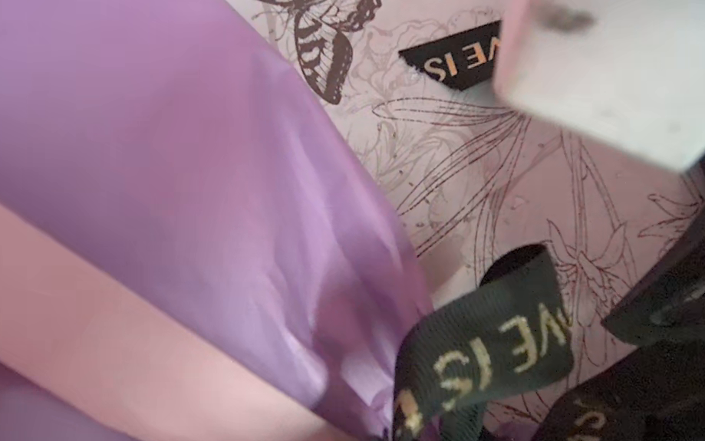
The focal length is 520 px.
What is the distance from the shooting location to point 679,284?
12.5cm

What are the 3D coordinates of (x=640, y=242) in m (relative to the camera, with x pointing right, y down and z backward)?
(0.105, 0.007, -0.182)

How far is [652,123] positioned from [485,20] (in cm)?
18.1

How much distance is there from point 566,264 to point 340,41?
0.402 ft

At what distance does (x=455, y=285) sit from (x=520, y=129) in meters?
0.07

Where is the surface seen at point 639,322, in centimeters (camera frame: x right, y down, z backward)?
(7.9, 2.6, -14.0)

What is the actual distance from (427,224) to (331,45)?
0.08 meters

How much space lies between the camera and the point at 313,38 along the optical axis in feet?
0.71

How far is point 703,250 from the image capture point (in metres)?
0.12

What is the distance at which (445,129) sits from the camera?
0.655 feet

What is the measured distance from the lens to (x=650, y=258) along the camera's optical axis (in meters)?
0.18

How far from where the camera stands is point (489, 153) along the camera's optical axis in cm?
19.6

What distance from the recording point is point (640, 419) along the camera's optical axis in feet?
0.38

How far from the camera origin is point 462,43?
0.681 feet

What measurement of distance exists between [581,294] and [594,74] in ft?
0.47

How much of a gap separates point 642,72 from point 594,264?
0.483 feet

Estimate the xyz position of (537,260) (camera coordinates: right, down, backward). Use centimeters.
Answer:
(3.9, 0.8, -10.8)

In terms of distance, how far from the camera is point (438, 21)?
0.22 meters
